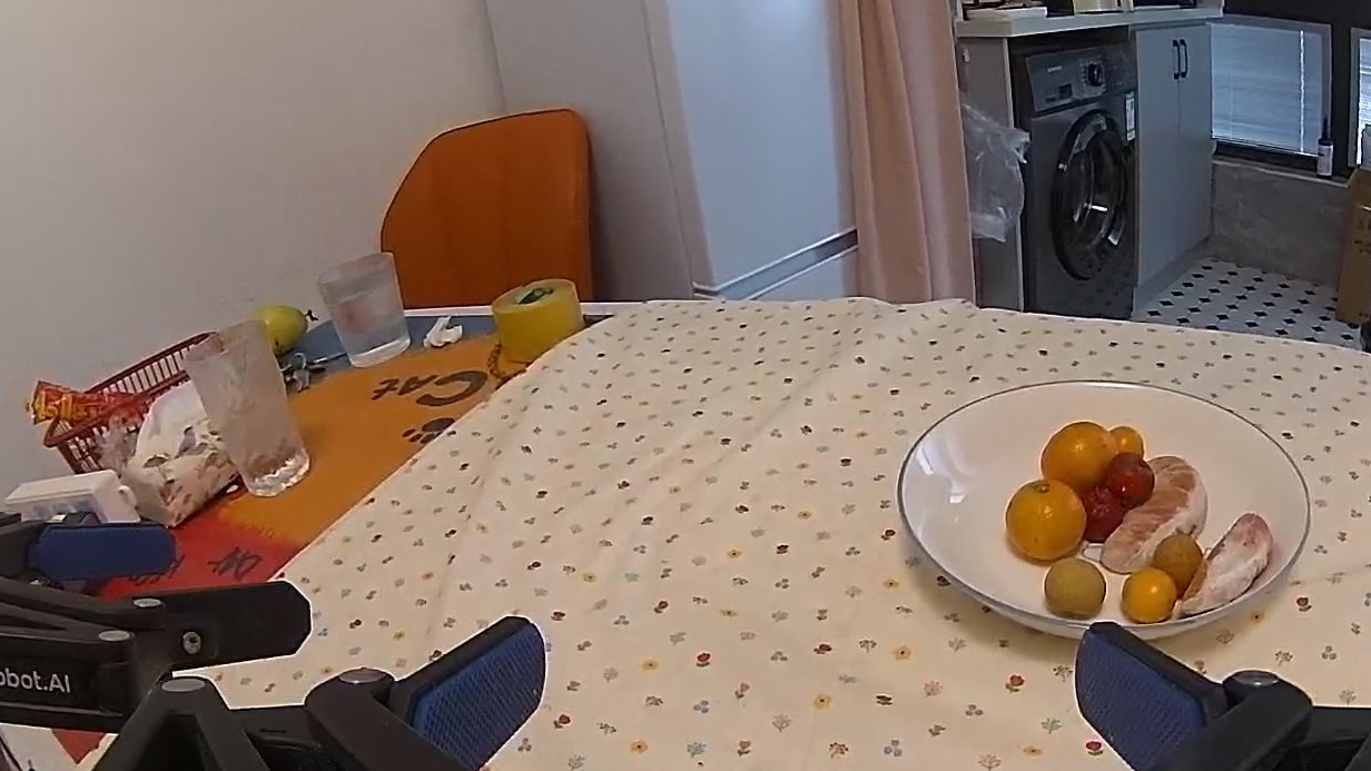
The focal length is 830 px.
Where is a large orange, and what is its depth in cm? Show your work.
Position in the image: (1045, 514)
Edge pixels: (1005, 521), (1085, 521)
Span in pixels = 1085 - 1005 = 80 px
True span ≈ 3.9 cm
Distance from the camera = focal length × true span / span in pixels = 830 × 3.9 / 80 = 40.5 cm
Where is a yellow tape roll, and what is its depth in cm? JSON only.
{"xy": [538, 313], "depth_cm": 70.1}
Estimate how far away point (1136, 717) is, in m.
0.105
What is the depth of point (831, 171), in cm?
135.5
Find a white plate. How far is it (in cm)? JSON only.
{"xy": [964, 468], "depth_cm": 44.3}
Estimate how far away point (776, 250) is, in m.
1.312
